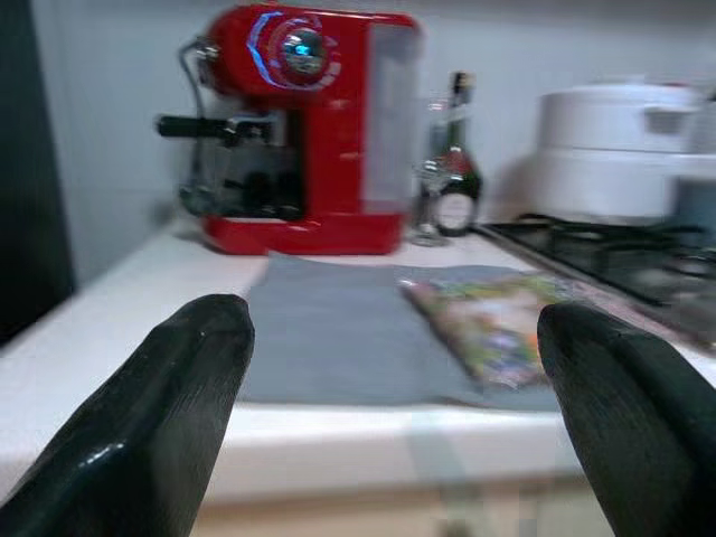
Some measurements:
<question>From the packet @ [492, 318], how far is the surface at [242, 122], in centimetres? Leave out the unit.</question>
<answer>39.2</answer>
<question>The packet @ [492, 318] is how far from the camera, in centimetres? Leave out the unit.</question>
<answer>31.0</answer>
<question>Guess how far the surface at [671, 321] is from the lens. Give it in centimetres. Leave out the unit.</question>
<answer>36.1</answer>
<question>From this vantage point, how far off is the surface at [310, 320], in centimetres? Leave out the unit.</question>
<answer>36.2</answer>
